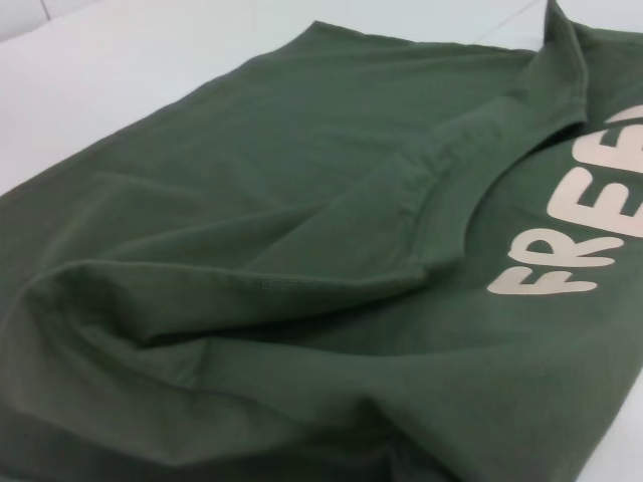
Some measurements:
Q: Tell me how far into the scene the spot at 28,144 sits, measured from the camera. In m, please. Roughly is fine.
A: ~0.52 meters
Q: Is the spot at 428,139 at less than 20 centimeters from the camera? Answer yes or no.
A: no
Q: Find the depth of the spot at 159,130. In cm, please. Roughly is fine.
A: ~51 centimeters
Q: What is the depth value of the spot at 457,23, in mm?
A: ~623 millimeters
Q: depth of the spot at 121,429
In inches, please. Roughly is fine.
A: ~10 inches
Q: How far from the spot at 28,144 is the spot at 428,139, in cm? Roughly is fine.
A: ~34 centimeters
